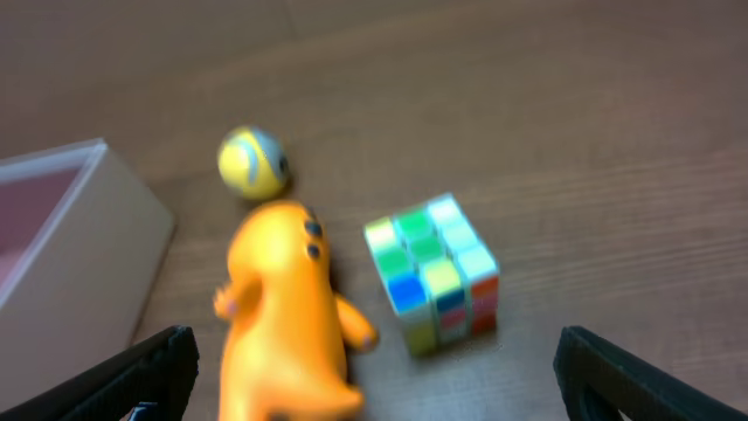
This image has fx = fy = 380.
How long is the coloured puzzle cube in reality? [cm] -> Approx. 7.9 centimeters
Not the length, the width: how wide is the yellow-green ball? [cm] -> Approx. 6.1 centimeters
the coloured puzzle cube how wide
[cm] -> Approx. 5.5 centimeters
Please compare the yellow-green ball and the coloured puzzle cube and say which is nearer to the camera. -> The coloured puzzle cube
